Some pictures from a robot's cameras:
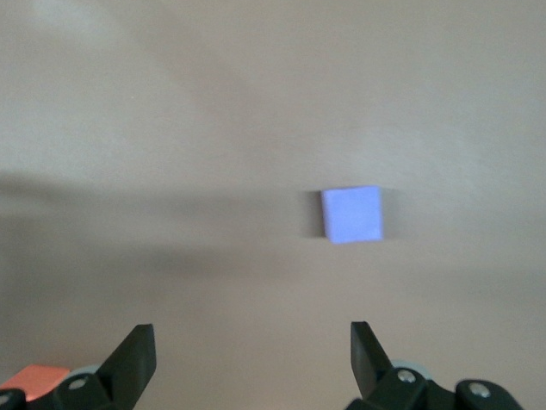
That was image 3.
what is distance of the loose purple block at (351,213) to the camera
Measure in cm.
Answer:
approx. 37.4 cm
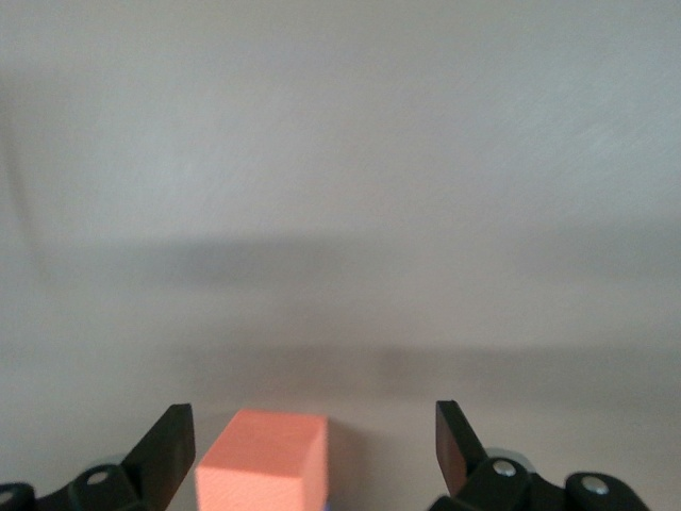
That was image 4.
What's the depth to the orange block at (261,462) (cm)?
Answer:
approx. 22.3 cm
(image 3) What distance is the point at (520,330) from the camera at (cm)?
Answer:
approx. 42.8 cm
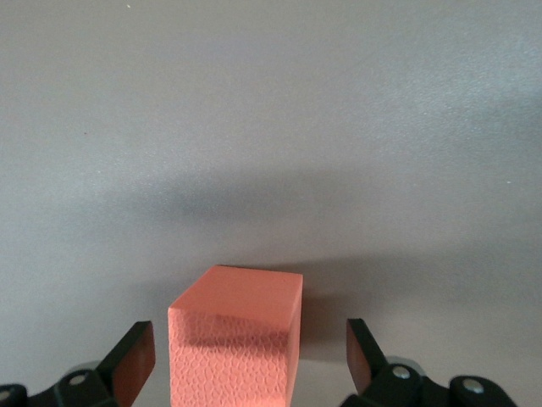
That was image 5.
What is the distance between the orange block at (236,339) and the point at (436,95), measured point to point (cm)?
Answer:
approx. 16.0 cm
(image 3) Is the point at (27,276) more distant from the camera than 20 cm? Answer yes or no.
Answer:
yes
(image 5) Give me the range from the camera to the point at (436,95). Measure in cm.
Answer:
approx. 17.2 cm
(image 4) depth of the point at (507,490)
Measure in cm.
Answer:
approx. 9.5 cm
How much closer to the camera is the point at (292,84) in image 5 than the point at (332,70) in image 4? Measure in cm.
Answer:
5.1 cm
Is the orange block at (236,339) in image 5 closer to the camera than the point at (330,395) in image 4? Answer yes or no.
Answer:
yes
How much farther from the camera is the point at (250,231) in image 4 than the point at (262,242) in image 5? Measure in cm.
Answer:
5.4 cm
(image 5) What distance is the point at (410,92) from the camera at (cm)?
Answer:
approx. 17.4 cm
